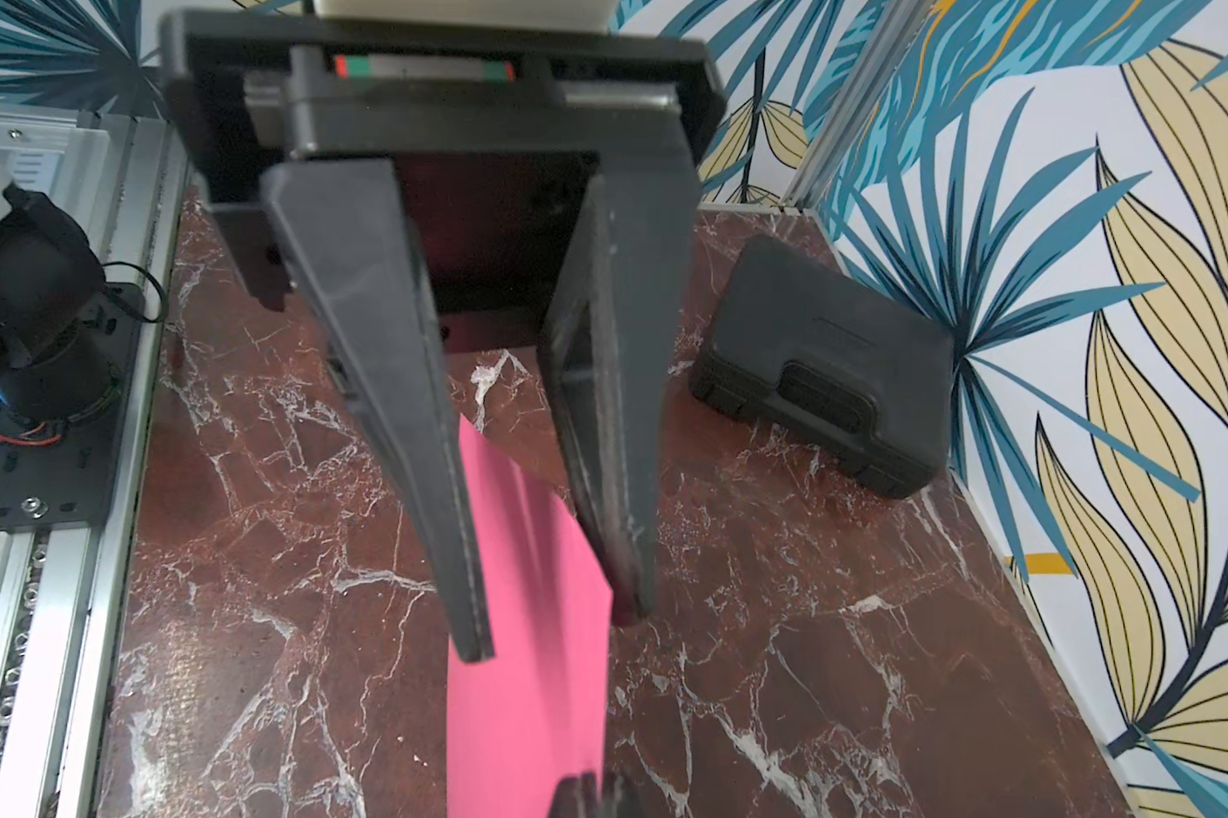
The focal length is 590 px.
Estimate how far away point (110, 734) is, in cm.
34.3
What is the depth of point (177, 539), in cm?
40.1
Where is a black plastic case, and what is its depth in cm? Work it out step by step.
Location: (822, 358)
Edges: (717, 310), (948, 428)
Size in the image = √((948 - 717)² + (428 - 310)²) = 259 px
Physical size ≈ 23.1 cm
Depth = focal length · physical size / size in the image = 590 · 23.1 / 259 = 52.6 cm
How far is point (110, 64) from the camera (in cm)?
53.3
